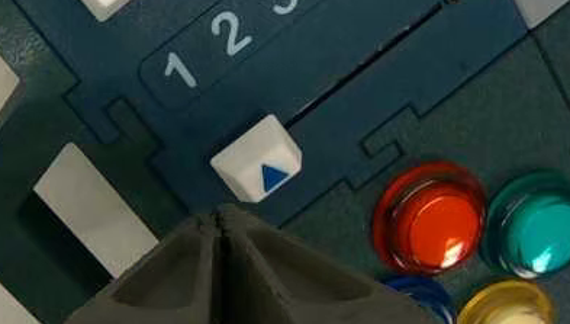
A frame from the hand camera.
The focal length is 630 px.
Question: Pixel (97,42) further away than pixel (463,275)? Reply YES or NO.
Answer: NO

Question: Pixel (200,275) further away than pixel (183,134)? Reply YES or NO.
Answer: NO

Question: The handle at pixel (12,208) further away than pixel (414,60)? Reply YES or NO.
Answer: NO

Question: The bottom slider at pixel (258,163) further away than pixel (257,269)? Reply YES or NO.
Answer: YES

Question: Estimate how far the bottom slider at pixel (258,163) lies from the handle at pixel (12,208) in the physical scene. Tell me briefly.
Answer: Approximately 2.3in.

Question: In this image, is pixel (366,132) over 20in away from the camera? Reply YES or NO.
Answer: NO

